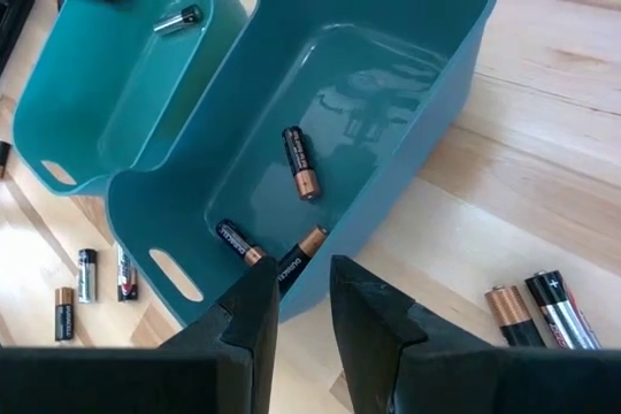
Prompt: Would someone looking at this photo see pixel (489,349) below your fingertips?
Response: yes

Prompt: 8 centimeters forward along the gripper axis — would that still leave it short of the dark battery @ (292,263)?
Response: yes

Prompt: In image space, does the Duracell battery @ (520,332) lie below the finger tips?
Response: yes

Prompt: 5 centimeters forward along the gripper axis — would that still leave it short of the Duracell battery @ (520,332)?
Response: no

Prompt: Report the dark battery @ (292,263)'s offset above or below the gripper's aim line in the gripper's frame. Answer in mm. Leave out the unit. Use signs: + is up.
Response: -53

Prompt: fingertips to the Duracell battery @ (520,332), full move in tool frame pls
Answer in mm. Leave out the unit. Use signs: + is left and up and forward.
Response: -103, -53, 39

